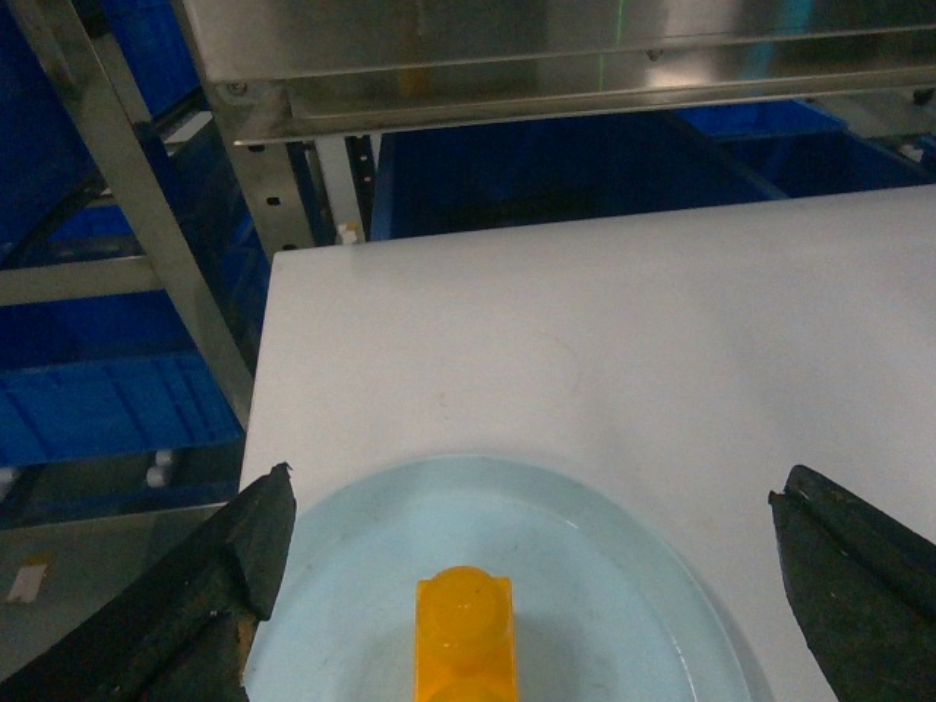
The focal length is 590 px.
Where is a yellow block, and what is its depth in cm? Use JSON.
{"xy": [465, 641], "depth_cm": 16.6}
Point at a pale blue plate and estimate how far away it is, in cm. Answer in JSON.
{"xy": [642, 534], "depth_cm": 23.2}
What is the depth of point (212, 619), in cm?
7.5
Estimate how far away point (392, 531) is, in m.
0.241
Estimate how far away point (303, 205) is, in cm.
49.7
